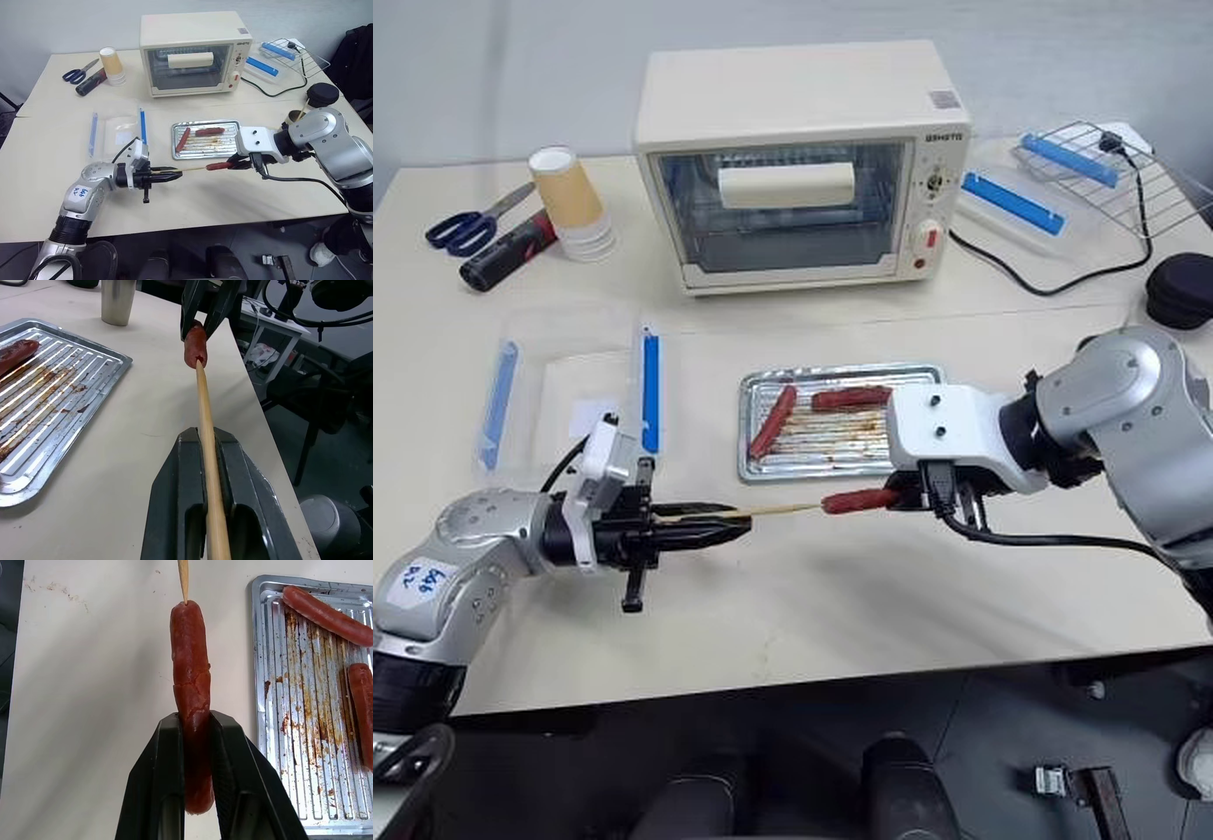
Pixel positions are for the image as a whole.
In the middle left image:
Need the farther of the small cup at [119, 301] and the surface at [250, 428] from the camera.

Of the small cup at [119, 301] and the surface at [250, 428], the one sitting further away is the small cup at [119, 301].

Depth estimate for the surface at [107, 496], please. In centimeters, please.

The distance between the lens and the surface at [107, 496] is 16.1cm.

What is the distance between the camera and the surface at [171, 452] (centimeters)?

Looking through the camera, the surface at [171, 452] is about 7.5cm away.

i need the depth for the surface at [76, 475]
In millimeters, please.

The distance between the lens and the surface at [76, 475] is 166mm.

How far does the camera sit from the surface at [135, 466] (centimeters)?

In camera coordinates, the surface at [135, 466] has a depth of 18.7cm.

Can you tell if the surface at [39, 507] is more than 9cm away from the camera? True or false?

true

